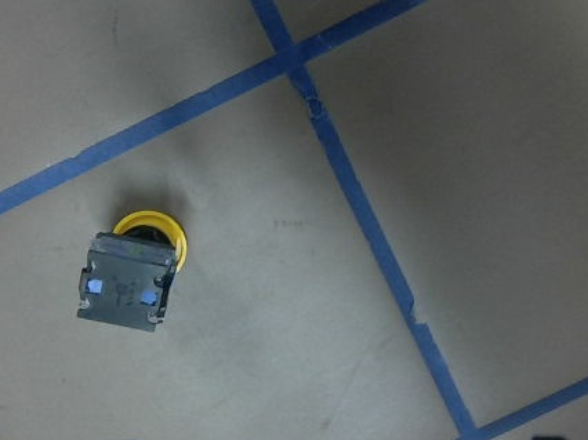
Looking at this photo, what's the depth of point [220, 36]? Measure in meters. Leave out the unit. 0.315
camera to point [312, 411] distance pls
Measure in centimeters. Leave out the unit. 36.1
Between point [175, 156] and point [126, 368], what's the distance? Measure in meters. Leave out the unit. 0.120
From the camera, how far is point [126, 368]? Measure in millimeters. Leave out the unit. 346
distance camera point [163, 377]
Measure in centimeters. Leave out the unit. 34.9
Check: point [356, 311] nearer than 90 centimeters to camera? yes
